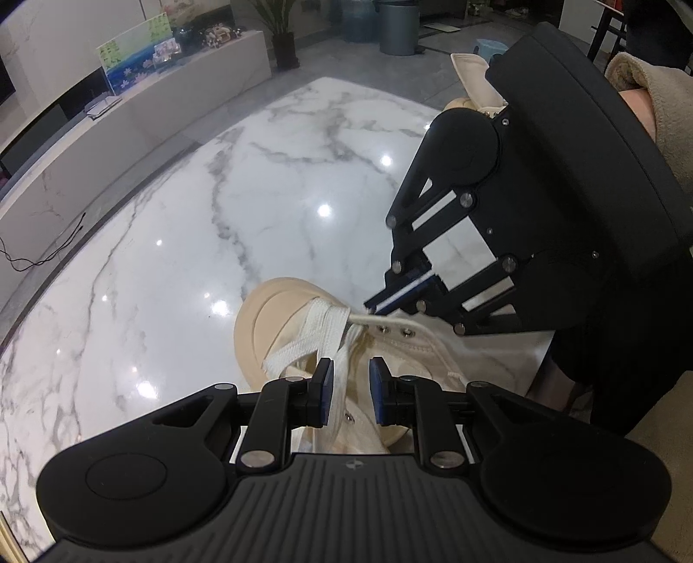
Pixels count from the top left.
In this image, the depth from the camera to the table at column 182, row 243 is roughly 14.2 inches.
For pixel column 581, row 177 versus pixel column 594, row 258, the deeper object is pixel column 594, row 258.
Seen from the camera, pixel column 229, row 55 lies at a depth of 46.4 inches.
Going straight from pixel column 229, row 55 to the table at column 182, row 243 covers 55.0 inches.
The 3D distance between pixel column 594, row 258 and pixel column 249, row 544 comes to 6.0 inches.
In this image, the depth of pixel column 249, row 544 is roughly 1.3 inches.
